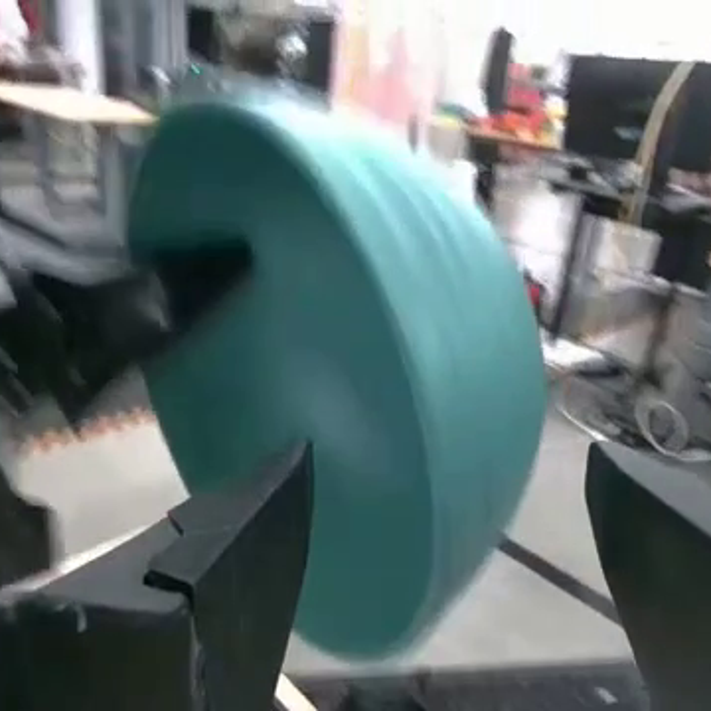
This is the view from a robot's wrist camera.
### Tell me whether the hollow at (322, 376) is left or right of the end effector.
left

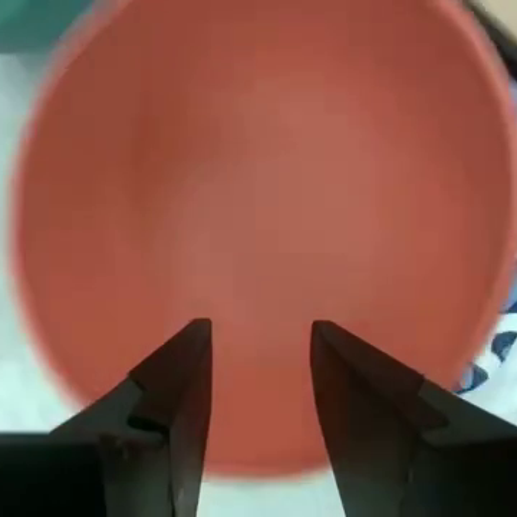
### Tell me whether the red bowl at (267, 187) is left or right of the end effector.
right

